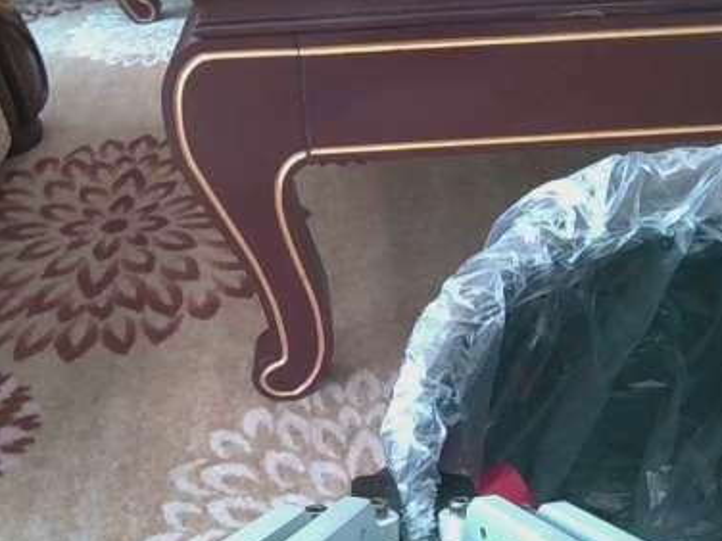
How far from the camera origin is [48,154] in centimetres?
137.9

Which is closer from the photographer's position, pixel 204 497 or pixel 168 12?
pixel 204 497

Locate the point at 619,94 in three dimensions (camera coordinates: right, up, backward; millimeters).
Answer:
(226, 153, -667)

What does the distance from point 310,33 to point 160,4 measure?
4.843 feet

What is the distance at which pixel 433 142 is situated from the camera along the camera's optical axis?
0.686 m

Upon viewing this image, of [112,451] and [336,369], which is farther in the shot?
[336,369]

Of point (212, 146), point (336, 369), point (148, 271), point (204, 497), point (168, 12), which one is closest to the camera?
point (212, 146)

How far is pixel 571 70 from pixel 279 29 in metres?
0.247

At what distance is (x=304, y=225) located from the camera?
75.8 centimetres

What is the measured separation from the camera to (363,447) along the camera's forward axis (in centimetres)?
81.6

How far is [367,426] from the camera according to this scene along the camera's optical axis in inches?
33.03

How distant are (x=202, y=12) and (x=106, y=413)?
48.9 centimetres

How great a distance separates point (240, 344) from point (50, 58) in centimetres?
111.3

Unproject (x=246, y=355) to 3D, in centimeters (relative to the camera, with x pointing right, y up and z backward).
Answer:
(-14.3, -10.8, -94.3)

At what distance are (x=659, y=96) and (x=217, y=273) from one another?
2.099 feet

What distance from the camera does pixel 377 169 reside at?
128.8 centimetres

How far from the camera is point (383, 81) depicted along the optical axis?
649 mm

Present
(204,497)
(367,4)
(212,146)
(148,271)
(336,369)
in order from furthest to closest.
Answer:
(148,271) > (336,369) > (204,497) > (212,146) > (367,4)

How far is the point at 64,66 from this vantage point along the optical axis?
1698 mm

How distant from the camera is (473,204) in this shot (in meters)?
1.192

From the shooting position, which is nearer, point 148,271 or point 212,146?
point 212,146

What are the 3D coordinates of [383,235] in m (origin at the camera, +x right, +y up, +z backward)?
(0.033, 0.052, -1.136)

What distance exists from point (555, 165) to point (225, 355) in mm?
644
